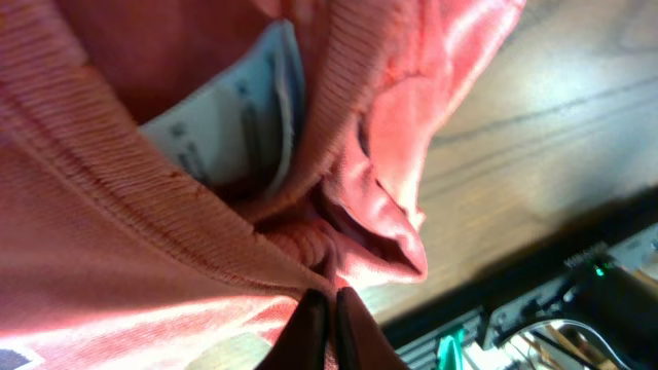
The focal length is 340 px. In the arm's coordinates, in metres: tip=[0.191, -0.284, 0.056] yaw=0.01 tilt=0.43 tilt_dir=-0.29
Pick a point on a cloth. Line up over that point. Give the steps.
Cloth: at (151, 267)
Spot straight below the gripper: (279, 208)
Gap right in the picture: about -0.047 m
Gap up in the picture: about -0.003 m
Picture right, in the arm's axes = (cos(yaw), sin(yaw)) = (cos(0.01), sin(0.01)) = (1.000, 0.010)
Picture up, in the arm's axes = (-sin(yaw), cos(yaw)) = (-0.010, 1.000)
Move = gap right * picture right + gap up * picture up = -0.047 * (1.000, 0.010) + (-0.003) * (-0.010, 1.000) = (-0.047, -0.003) m
New position = tip + move = (0.191, -0.284) + (-0.047, -0.003) = (0.144, -0.287) m
Distance to move = sqrt((-0.047)^2 + (-0.003)^2) = 0.047 m
Lined up already (within 0.02 m)? 0.047 >= 0.02, so no
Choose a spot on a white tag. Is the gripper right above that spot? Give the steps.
White tag: at (224, 134)
Spot straight below the gripper: (279, 208)
Gap right in the picture: about -0.016 m
Gap up in the picture: about 0.030 m
Picture right, in the arm's axes = (cos(yaw), sin(yaw)) = (cos(0.01), sin(0.01)) = (1.000, 0.010)
Picture up, in the arm's axes = (-sin(yaw), cos(yaw)) = (-0.010, 1.000)
Move = gap right * picture right + gap up * picture up = -0.016 * (1.000, 0.010) + 0.030 * (-0.010, 1.000) = (-0.016, 0.030) m
New position = tip + move = (0.191, -0.284) + (-0.016, 0.030) = (0.175, -0.254) m
Distance to move = sqrt((-0.016)^2 + 0.030^2) = 0.034 m
Lined up (within 0.02 m)? 0.034 >= 0.02, so no
